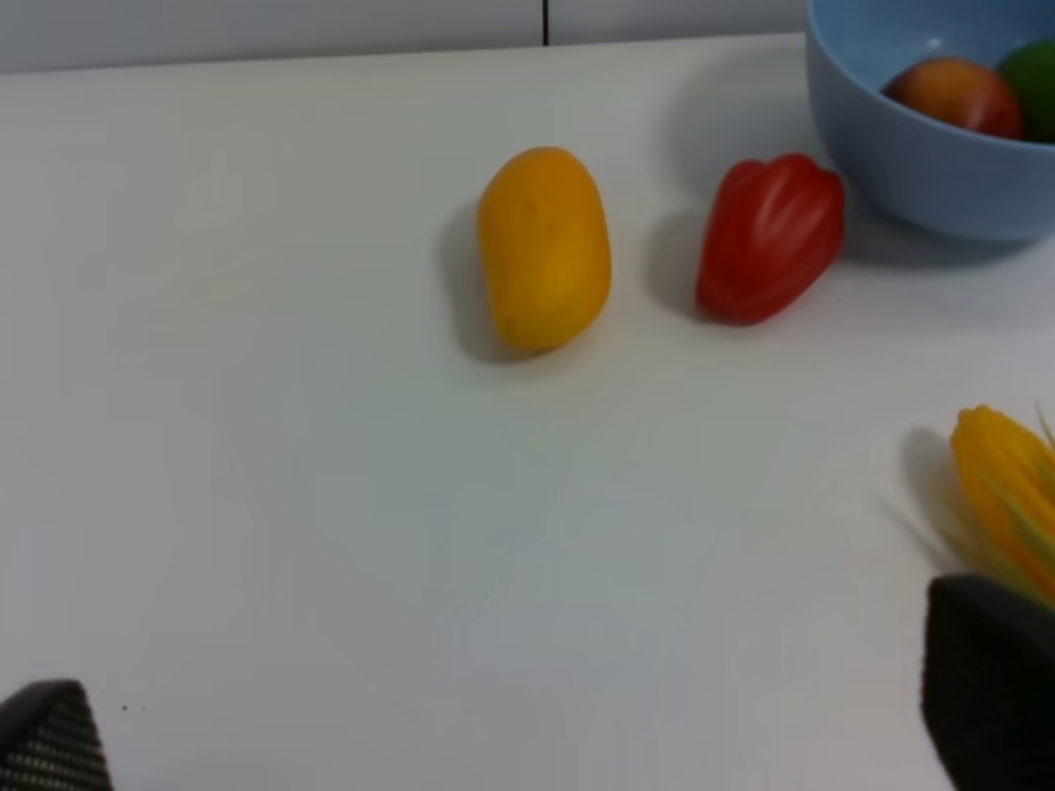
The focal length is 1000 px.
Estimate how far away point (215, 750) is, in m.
0.315
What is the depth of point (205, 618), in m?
0.345
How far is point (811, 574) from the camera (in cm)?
35.9
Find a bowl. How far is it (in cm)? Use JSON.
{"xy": [922, 150], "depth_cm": 40.7}
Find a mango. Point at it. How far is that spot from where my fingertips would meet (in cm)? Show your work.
Where the fingertips would meet: pixel (564, 645), depth: about 12.4 cm
Mango: pixel (541, 249), depth: about 39.5 cm
Ahead = object depth - fingertip depth = 39.5 - 12.4 = 27.1 cm
Right of the fingertips: about -0.1 cm
Down from the fingertips: about -9.0 cm
Distance = sqrt(ahead^2 + right^2 + down^2) = sqrt(27.1^2 + (-0.1)^2 + (-9.0)^2) = 28.6 cm
